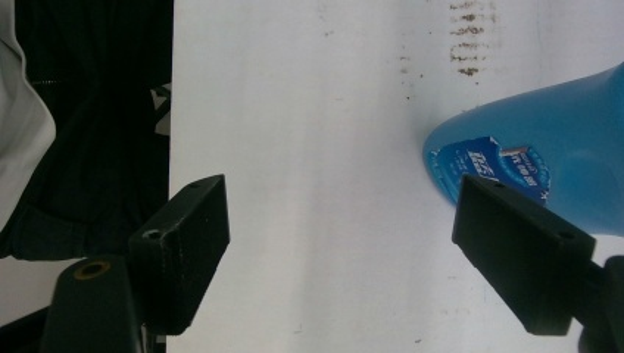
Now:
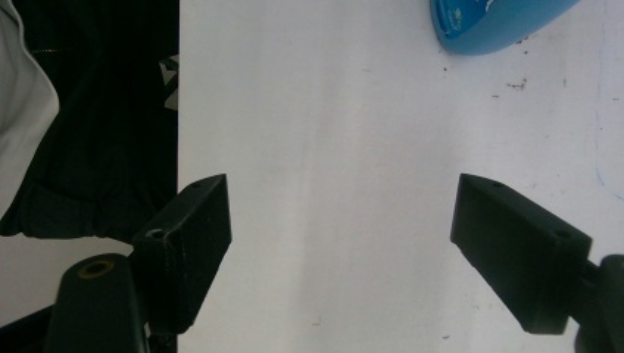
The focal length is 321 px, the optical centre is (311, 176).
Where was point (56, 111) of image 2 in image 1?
[53, 137]
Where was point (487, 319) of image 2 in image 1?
[455, 323]
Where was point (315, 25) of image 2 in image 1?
[293, 61]
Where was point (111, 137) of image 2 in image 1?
[104, 161]
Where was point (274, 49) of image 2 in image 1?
[257, 81]
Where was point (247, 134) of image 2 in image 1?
[233, 157]
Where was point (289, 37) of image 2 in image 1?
[270, 71]
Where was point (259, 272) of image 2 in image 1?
[244, 284]
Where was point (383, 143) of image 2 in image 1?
[355, 163]
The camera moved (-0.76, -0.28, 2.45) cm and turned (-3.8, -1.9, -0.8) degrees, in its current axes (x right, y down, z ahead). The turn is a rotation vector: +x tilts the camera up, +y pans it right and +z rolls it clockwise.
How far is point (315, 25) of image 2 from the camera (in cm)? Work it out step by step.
In image 1: (293, 61)
Lens distortion: small
Without the rotation = (293, 61) rotated by (3.8, 1.9, 0.8) degrees = (305, 36)
Disparity in y = 36 − 25 = 11 px
Pixels from centre = 36 − 176 = -140 px
Depth = (focal length × move down − pixels from centre × move ahead) / disparity = (321 × (-0.28) − (-140) × 2.45) / 11 = (-89.88 − (-343)) / 11 = 253.12 / 11 = 23.0 cm
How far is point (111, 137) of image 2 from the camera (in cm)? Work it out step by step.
In image 1: (104, 161)
Lens distortion: small
Without the rotation = (104, 161) rotated by (3.8, 1.9, 0.8) degrees = (118, 137)
Disparity in x = 118 − 111 = 7 px, too small to triangulate
Estimated depth ≈ 33.3 cm
